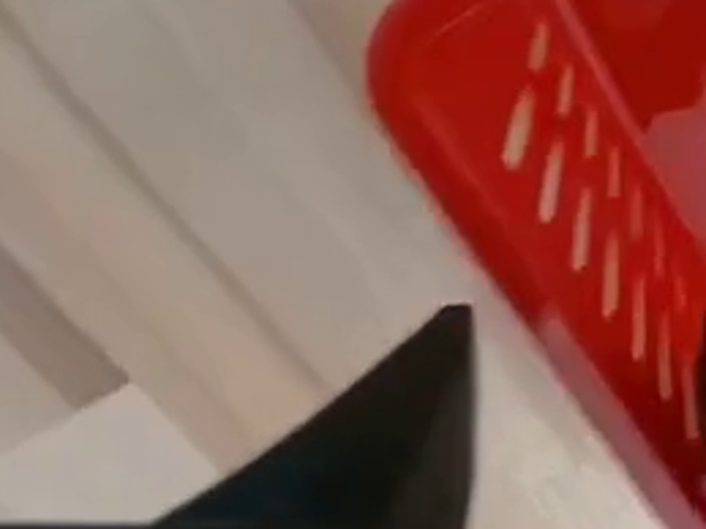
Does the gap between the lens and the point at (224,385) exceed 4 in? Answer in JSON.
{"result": true}
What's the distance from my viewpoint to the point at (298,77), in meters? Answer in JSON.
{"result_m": 0.139}
